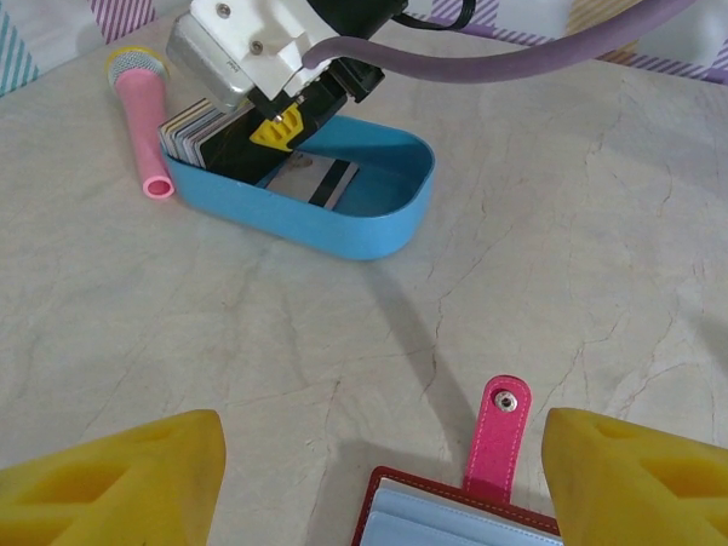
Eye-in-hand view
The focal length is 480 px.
TCP advance needed to reach the blue oval plastic tray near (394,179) - 28.8 cm
the blue oval plastic tray side-to-side offset from the fingertips - 1.2 cm to the right
